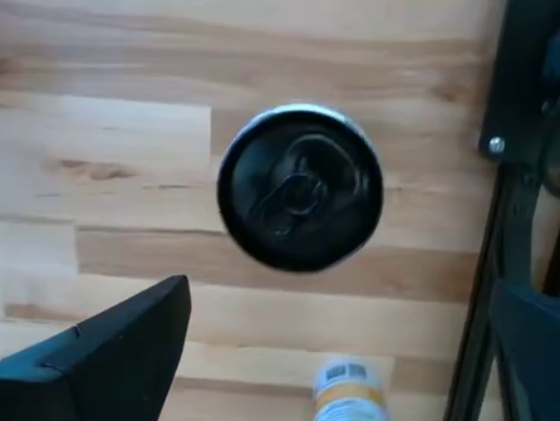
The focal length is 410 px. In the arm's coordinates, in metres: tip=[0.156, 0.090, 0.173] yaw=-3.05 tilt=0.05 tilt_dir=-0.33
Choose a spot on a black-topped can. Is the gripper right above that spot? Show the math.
Black-topped can: pixel (298, 189)
Going straight down, the gripper lands at: (347, 252)
Gap right in the image ≈ -0.016 m
Gap up in the image ≈ 0.021 m
Image right, in the arm's axes = (cos(yaw), sin(yaw)) = (cos(-3.05), sin(-3.05)) = (-0.996, -0.091)
Image up, in the arm's axes = (-sin(yaw), cos(yaw)) = (0.091, -0.996)
Move = gap right × image right + gap up × image up = -0.016 × (-0.996, -0.091) + 0.021 × (0.091, -0.996) = (0.018, -0.019) m
Goal = tip + move = (0.156, 0.090) + (0.018, -0.019) = (0.174, 0.071) m
Distance to move = √(0.018² + (-0.019)²) = 0.026 m
Lined up (within 0.02 m)? 0.026 ≥ 0.02, so no
